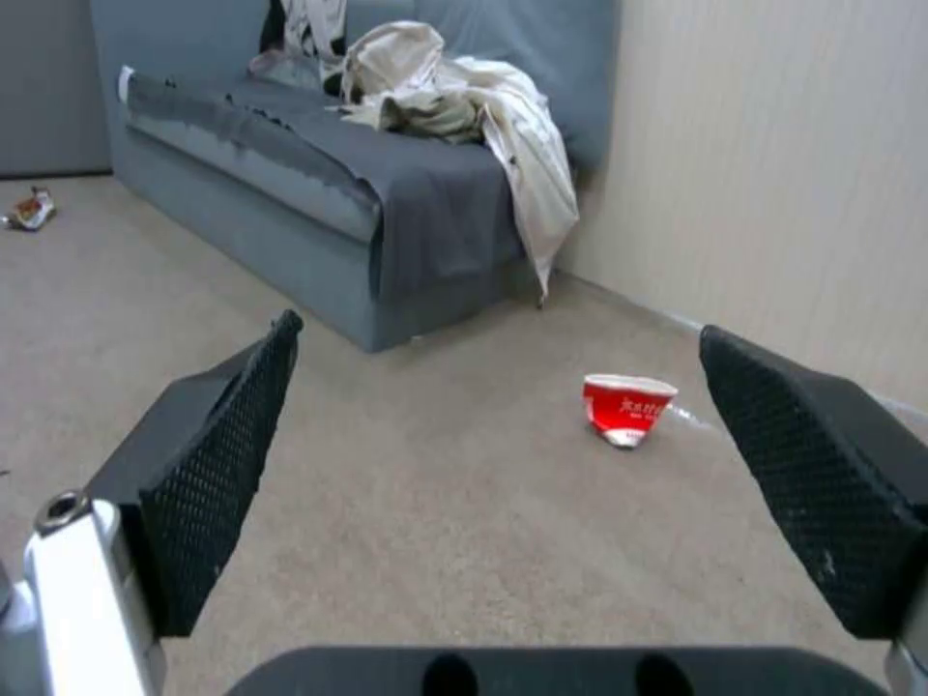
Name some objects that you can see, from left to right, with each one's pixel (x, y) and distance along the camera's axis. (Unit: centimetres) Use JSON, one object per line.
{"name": "crumpled snack wrapper", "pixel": [31, 214], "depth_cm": 123.5}
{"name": "gray sofa", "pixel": [388, 240], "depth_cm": 78.3}
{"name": "beige jacket", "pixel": [396, 71], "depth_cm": 126.2}
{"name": "dark gray blanket", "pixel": [448, 209], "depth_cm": 88.5}
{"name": "red paper cup", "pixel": [623, 410], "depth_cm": 76.9}

